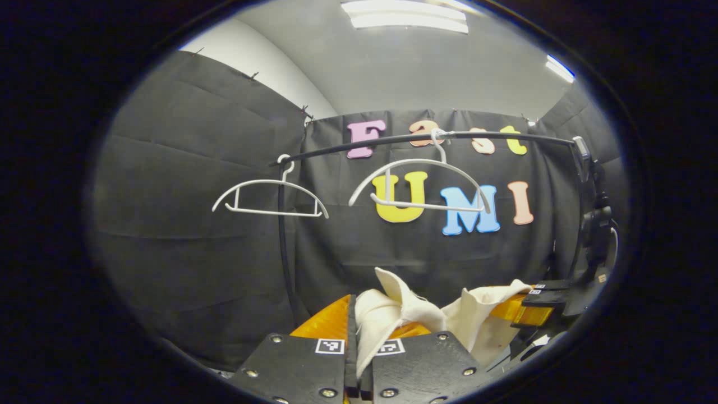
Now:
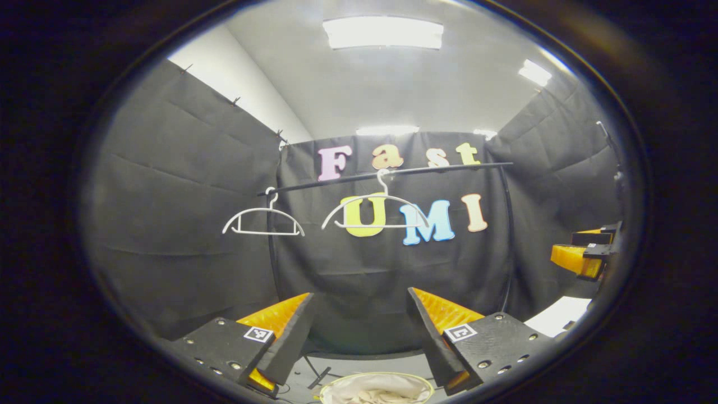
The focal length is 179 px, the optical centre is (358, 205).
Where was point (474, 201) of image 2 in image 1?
[521, 190]
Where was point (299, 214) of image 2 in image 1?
[324, 192]
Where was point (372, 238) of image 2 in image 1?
[407, 224]
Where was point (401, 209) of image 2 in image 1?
[443, 192]
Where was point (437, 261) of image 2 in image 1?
[478, 256]
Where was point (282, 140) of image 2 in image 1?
[308, 116]
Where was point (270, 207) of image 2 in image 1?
[283, 180]
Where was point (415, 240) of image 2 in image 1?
[456, 230]
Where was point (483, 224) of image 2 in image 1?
[530, 217]
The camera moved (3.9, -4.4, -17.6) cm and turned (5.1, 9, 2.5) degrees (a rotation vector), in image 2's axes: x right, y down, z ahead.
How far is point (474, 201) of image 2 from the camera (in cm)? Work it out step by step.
Same point in image 1: (521, 190)
Lens distortion: too large to triangulate
Estimated depth: about 108.1 cm
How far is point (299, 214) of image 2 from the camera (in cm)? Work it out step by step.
Same point in image 1: (324, 192)
Lens distortion: small
Without the rotation = (324, 192) rotated by (-5.1, -9, -2.5) degrees = (294, 210)
Parallax in x = 294 - 299 = -5 px, too small to triangulate
Estimated depth: about 125.3 cm
